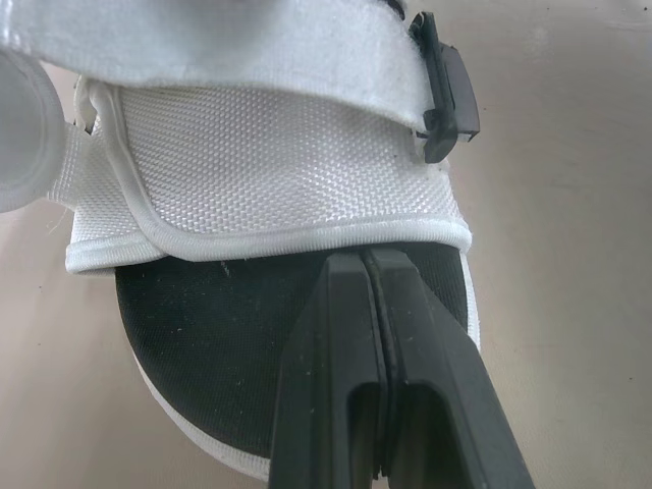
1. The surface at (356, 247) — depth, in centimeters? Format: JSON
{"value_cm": 9.1}
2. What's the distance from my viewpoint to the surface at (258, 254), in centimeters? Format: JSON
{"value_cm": 9.5}
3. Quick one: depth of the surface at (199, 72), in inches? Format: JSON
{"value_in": 2.9}
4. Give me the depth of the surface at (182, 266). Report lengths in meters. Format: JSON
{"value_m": 0.106}
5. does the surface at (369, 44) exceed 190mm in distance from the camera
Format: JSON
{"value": false}
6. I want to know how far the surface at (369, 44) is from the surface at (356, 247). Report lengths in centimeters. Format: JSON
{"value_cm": 4.3}
